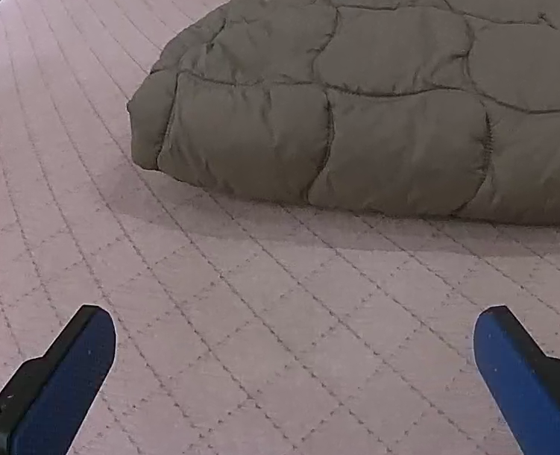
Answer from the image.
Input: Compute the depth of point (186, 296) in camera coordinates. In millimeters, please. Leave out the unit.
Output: 274
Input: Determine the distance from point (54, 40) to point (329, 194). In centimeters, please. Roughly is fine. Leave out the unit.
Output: 49
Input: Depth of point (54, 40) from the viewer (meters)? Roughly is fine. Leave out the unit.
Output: 0.54
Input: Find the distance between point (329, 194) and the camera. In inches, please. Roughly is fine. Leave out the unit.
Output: 11
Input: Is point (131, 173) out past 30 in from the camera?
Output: no
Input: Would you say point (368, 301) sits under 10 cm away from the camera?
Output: no
